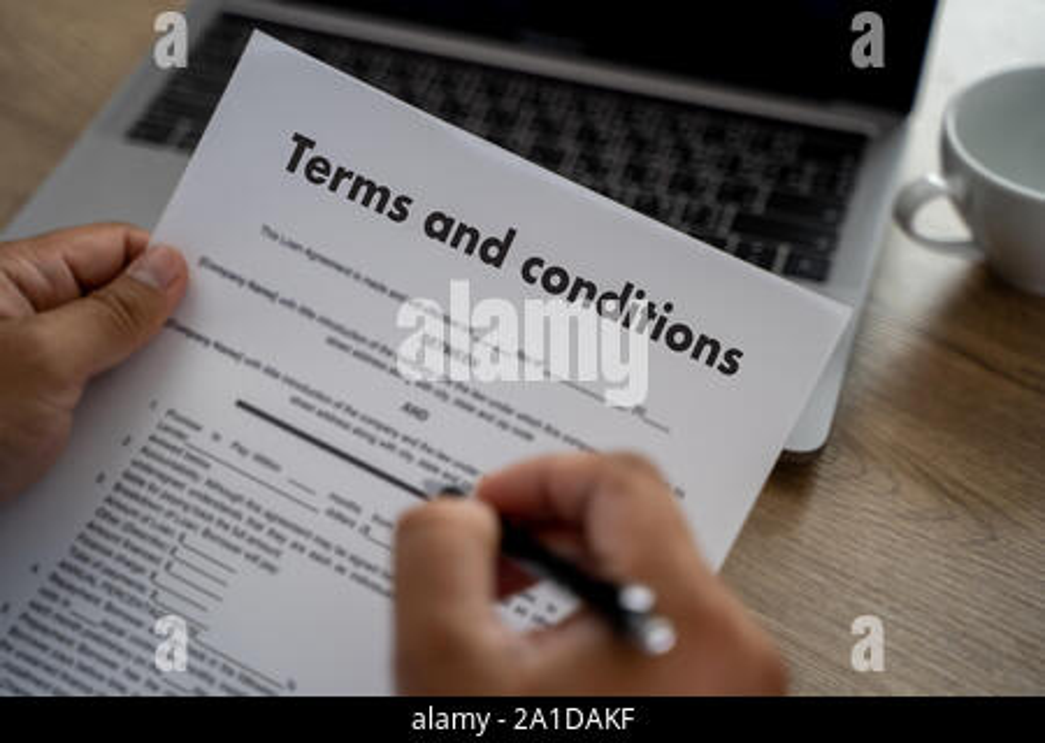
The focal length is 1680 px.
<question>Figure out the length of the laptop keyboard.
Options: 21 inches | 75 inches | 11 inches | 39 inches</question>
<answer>11 inches</answer>
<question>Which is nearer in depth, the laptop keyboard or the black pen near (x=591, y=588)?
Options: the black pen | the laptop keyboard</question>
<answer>the black pen</answer>
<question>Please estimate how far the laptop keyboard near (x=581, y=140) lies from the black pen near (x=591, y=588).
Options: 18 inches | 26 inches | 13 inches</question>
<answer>13 inches</answer>
